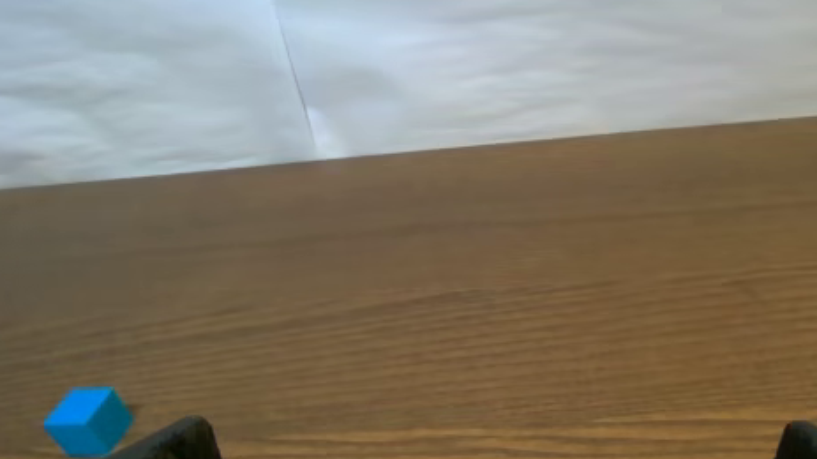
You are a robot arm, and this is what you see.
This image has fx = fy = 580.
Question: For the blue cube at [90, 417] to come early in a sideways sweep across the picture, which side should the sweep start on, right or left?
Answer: left

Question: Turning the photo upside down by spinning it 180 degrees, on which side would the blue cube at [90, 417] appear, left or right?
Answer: right

